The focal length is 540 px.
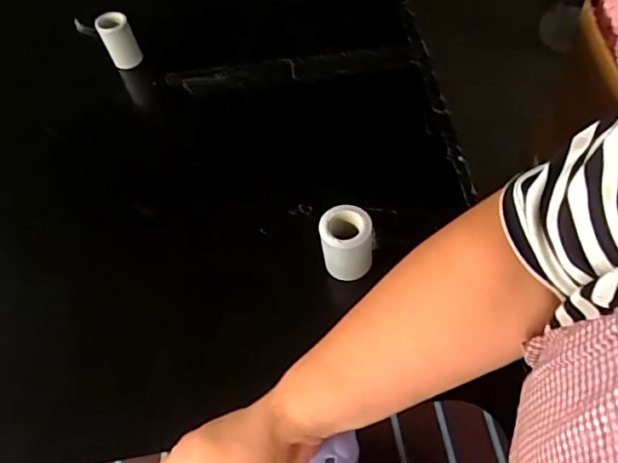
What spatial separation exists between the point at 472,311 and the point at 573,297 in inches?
2.81

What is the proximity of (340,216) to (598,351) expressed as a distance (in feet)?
1.033

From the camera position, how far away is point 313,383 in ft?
1.216

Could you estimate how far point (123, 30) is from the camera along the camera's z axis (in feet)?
2.552

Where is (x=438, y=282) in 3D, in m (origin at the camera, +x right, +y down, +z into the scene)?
(0.086, 0.033, 0.348)

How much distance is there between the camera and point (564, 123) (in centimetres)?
151.1

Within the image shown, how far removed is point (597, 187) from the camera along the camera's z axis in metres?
0.271

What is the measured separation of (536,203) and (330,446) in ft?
0.783

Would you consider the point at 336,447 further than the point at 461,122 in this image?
No

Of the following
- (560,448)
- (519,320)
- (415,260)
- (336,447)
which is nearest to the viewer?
(560,448)

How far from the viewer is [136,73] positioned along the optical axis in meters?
0.826

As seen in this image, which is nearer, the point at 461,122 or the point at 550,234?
the point at 550,234

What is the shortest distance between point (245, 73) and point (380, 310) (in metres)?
0.503

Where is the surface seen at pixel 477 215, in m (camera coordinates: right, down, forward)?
(0.116, -0.011, 0.361)

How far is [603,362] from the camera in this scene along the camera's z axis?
0.758ft

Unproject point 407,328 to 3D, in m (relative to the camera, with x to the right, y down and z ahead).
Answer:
(0.066, 0.065, 0.353)

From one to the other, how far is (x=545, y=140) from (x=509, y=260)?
4.250 feet

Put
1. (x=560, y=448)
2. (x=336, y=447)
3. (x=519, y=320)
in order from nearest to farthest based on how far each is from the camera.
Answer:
(x=560, y=448), (x=519, y=320), (x=336, y=447)

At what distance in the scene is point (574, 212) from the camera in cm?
28.3

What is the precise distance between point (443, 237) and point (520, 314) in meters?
0.072

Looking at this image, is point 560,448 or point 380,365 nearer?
point 560,448

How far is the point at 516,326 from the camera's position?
34.0 cm

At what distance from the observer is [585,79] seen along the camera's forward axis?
1.440 meters
